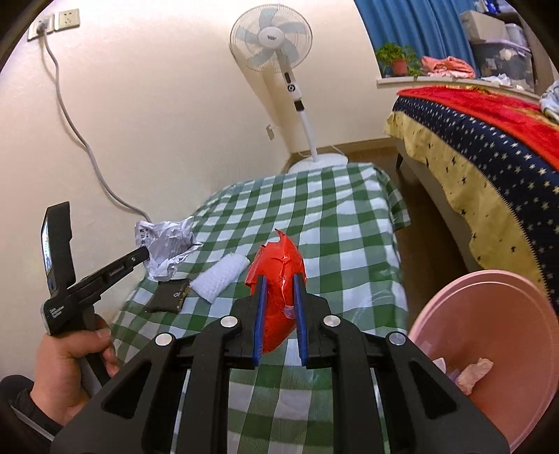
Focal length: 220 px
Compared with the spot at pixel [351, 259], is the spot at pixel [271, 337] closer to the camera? yes
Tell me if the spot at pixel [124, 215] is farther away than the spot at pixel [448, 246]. no
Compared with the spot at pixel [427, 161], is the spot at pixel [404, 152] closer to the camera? no
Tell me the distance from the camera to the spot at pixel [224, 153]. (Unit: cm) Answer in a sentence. The distance from the camera to the spot at pixel [224, 153] is 75.7cm.
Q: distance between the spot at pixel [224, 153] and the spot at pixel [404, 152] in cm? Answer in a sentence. From the spot at pixel [224, 153] to the spot at pixel [404, 152] it is 79.6cm.
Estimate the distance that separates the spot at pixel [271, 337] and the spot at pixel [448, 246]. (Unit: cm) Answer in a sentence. The direct distance between the spot at pixel [271, 337] and the spot at pixel [448, 246] works out to 77.2cm.
